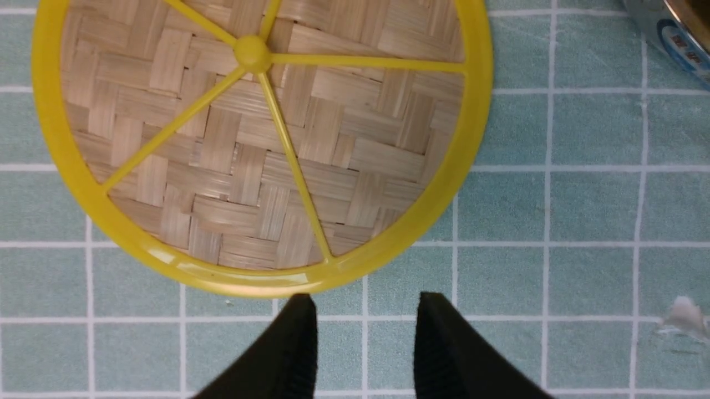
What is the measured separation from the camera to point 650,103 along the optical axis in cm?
25.5

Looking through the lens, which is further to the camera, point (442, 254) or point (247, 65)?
point (442, 254)

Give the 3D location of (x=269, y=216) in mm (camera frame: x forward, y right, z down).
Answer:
(236, -41, 5)

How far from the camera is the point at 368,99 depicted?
22.9cm

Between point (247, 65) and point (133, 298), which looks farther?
point (133, 298)

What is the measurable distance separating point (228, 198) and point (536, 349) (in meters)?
0.174

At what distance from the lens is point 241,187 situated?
0.758ft

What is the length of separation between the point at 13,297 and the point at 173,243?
0.305 ft

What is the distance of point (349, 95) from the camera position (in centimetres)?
22.7

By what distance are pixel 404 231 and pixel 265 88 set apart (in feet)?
0.303

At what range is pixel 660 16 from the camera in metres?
0.197

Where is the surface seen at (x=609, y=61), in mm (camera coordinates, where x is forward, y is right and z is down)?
(253, 127, -72)

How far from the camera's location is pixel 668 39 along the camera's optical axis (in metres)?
0.211

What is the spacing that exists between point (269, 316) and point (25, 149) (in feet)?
0.485

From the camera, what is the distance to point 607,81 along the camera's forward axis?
254mm

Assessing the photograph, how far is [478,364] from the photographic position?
0.276 ft

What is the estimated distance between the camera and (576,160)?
0.256 m

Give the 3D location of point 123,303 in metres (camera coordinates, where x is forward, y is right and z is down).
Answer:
(0.255, -0.118, 0.050)

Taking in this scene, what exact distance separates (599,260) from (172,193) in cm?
21.5

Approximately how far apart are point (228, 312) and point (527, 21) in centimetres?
21.1
